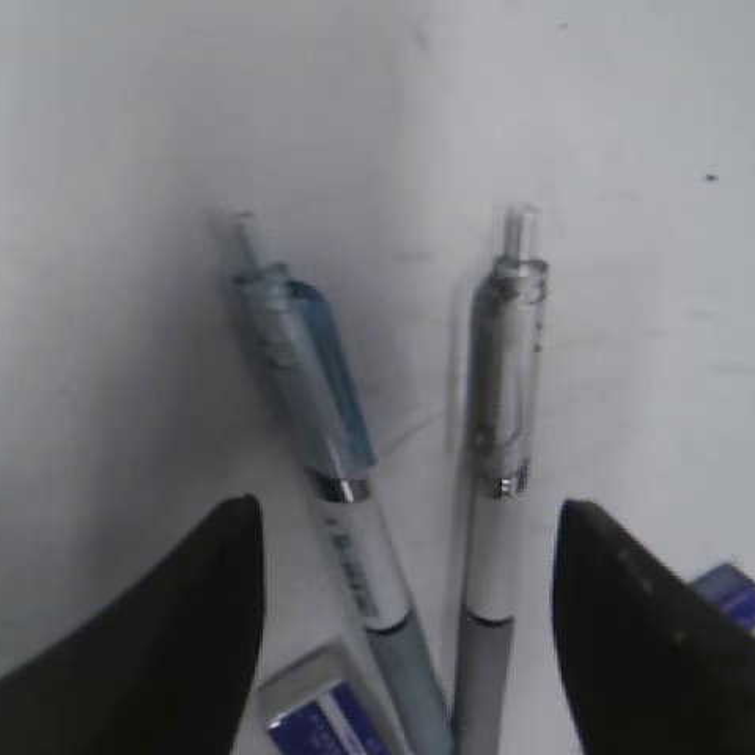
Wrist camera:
If x runs from the photo's left edge rightward, is the pen at (508, 305)'s x minus the blue-and-white eraser at (316, 711)'s x negative?
a) yes b) no
b
If this photo were printed on thin paper and held up to a light, would the blue-and-white eraser at (316, 711) look to the right or left of the pen at (508, 305) when seen from the back?
a) right b) left
a
